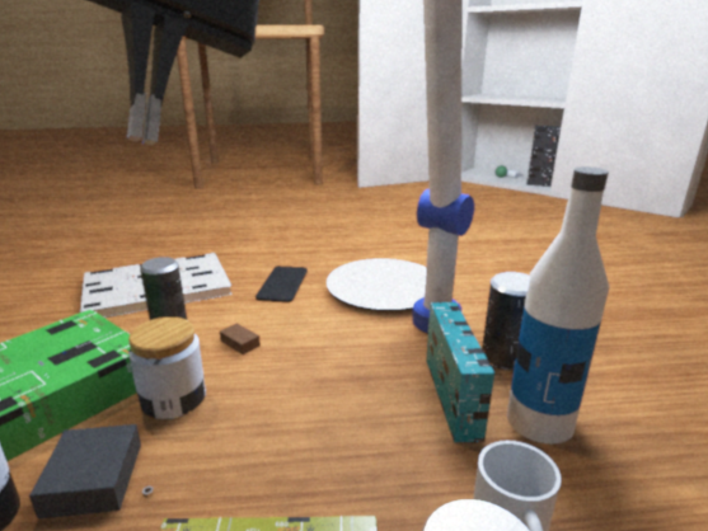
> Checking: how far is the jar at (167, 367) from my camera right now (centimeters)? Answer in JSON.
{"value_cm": 56.4}
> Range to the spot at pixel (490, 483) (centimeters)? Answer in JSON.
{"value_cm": 41.9}
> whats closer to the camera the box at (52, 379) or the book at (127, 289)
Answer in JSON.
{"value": "box"}
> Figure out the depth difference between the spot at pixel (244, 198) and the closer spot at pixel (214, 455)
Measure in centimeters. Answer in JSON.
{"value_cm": 93.0}
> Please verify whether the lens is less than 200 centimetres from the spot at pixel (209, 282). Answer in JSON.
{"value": true}
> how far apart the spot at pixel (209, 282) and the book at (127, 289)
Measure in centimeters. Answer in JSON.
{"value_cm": 14.2}
